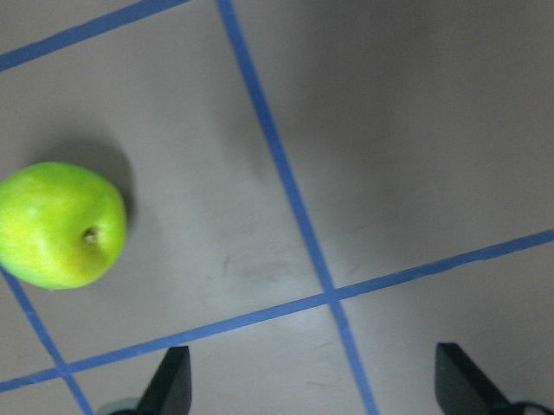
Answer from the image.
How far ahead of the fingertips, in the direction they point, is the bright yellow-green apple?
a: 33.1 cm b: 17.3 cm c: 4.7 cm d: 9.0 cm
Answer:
d: 9.0 cm
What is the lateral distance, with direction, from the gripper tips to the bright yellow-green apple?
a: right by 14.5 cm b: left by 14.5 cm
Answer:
b: left by 14.5 cm
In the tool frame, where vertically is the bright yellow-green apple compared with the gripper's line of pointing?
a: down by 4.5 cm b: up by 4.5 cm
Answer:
b: up by 4.5 cm
